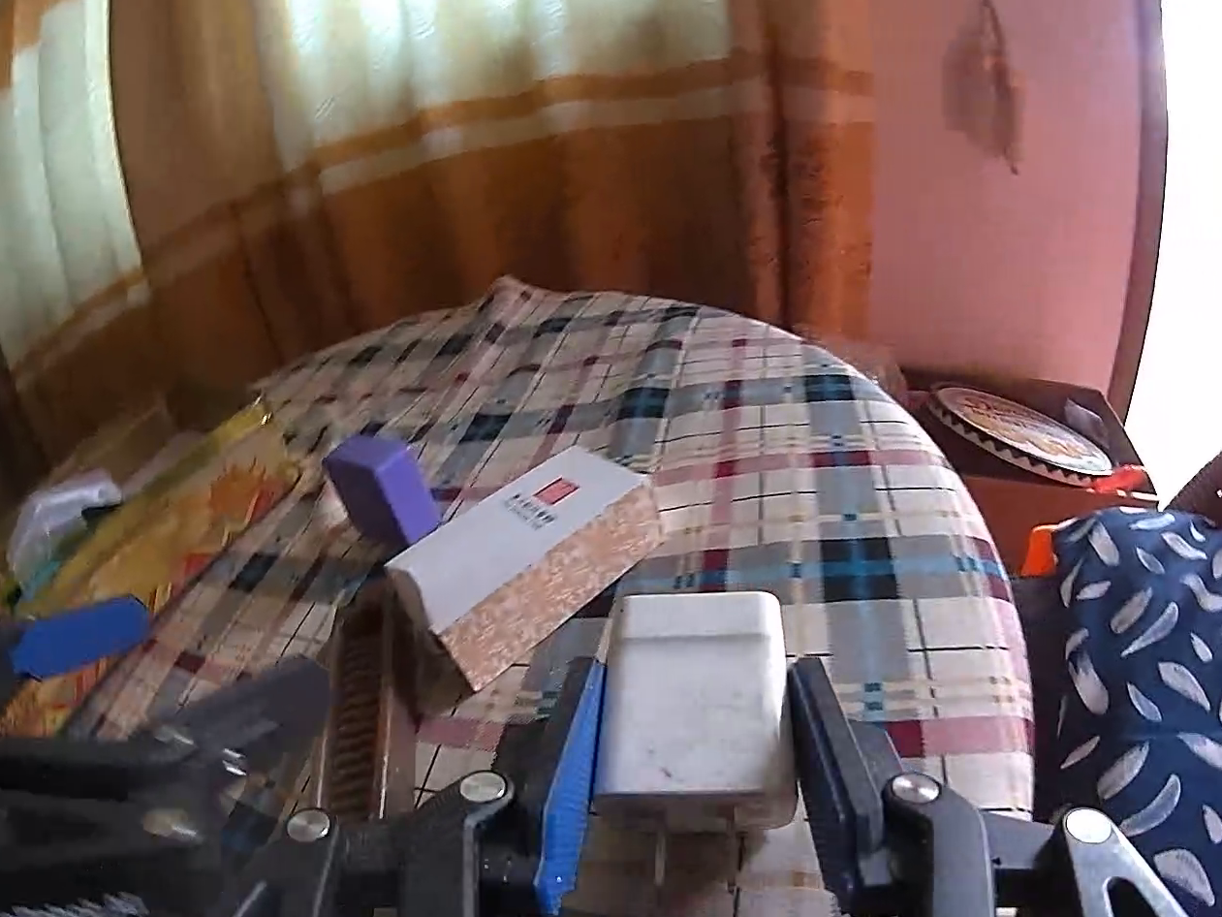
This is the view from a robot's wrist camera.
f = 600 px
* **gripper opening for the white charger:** 1.3 inches
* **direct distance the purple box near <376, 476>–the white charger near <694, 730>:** 5.8 inches
